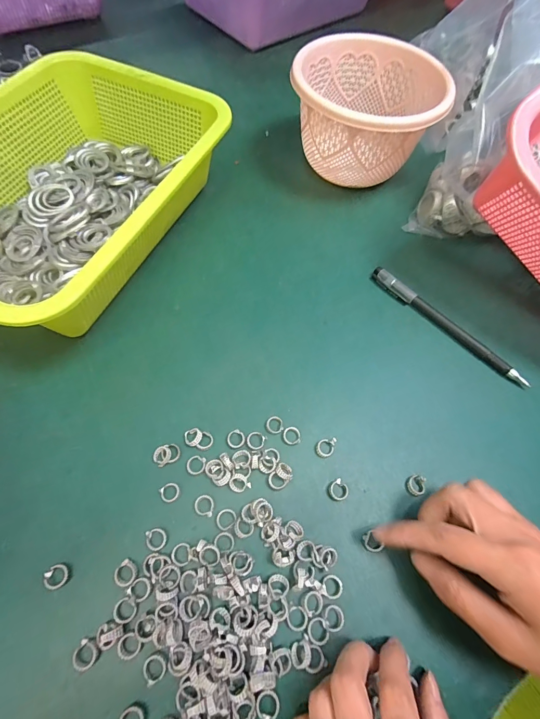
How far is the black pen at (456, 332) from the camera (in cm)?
30.0
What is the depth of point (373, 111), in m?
0.32
